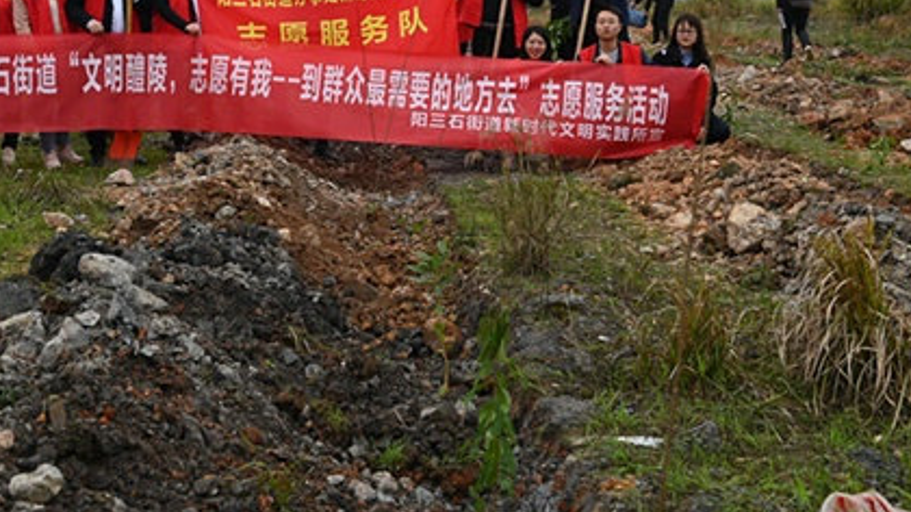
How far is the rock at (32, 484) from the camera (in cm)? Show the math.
Edge pixels: (10, 496), (63, 475)
Actual size ≈ 15.1 cm
Size in the image = sqrt((63 - 10)^2 + (496 - 475)^2) = 57 px
Focal length ≈ 1050 px
Distance = focal length * actual size / size in the image = 1050 * 15.1 / 57 = 278.2 cm
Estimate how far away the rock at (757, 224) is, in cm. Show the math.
Edge pixels: (725, 225), (781, 225)
Actual size ≈ 28.1 cm
Size in the image = 781 - 725 = 56 px
Distance = focal length * actual size / size in the image = 1050 * 28.1 / 56 = 526.9 cm
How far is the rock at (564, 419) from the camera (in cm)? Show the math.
Edge pixels: (526, 417), (594, 414)
Actual size ≈ 23.4 cm
Size in the image = sqrt((594 - 526)^2 + (417 - 414)^2) = 68 px
Distance = focal length * actual size / size in the image = 1050 * 23.4 / 68 = 361.3 cm
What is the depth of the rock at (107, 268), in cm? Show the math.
Edge pixels: (78, 264), (136, 275)
Actual size ≈ 23.6 cm
Size in the image = sqrt((136 - 78)^2 + (275 - 264)^2) = 59 px
Distance = focal length * actual size / size in the image = 1050 * 23.6 / 59 = 420.0 cm
